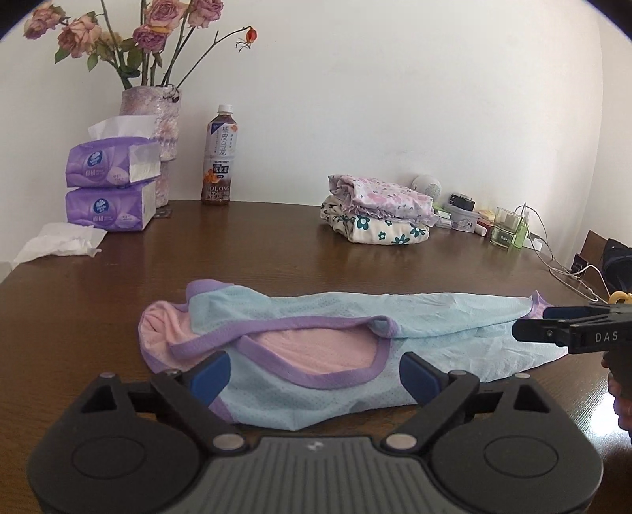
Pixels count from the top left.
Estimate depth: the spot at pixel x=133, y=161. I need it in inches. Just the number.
12.6
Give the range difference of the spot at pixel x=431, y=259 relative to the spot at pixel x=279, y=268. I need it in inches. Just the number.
5.3
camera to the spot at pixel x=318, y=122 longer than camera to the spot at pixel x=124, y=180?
Yes.
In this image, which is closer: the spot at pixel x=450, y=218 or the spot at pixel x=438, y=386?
spot at pixel x=438, y=386
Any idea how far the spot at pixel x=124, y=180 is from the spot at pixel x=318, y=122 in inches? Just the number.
17.8
